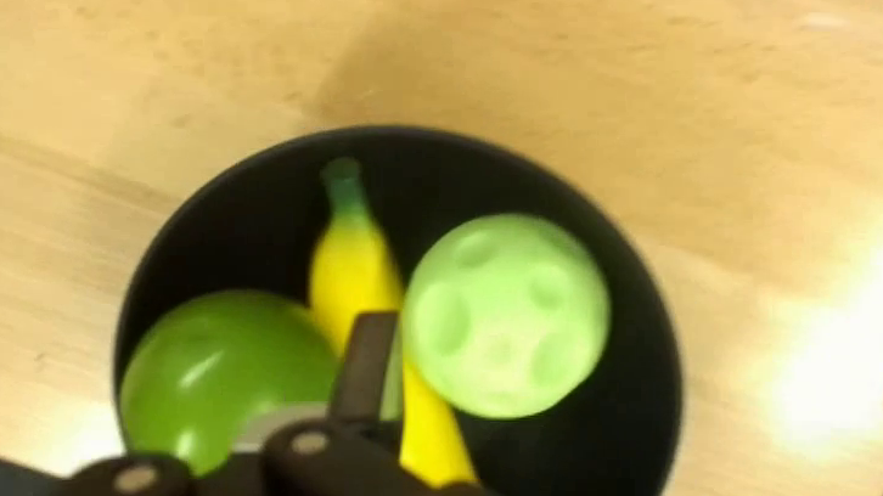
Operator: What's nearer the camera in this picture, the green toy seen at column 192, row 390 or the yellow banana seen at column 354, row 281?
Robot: green toy
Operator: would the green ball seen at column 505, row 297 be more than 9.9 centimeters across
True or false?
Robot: false
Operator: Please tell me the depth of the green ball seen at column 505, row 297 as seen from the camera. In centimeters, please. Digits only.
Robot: 26
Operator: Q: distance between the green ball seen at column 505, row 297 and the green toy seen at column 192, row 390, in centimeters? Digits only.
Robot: 9
